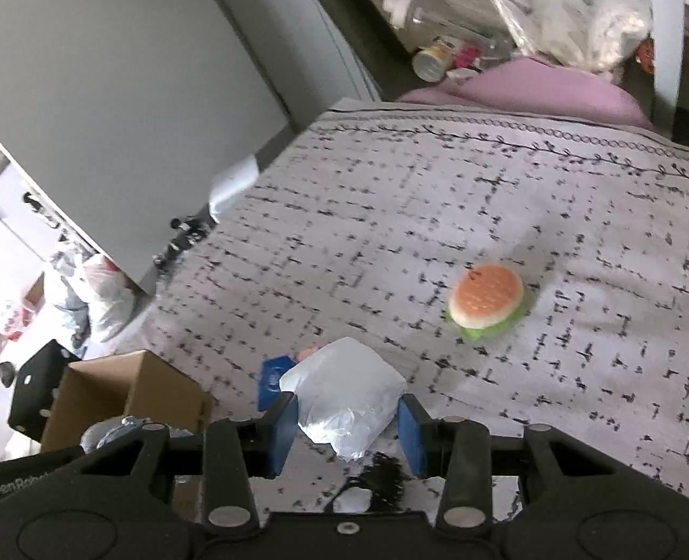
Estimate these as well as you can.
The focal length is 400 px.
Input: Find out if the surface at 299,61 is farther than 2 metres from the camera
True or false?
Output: False.
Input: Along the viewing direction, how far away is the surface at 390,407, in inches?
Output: Depth: 5.3 inches.
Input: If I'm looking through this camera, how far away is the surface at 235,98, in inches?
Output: Roughly 55.4 inches.
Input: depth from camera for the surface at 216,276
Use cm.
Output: It's roughly 47.1 centimetres from the lens.
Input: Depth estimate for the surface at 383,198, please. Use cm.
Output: About 42.5 centimetres from the camera.
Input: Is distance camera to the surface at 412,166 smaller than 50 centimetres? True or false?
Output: True.
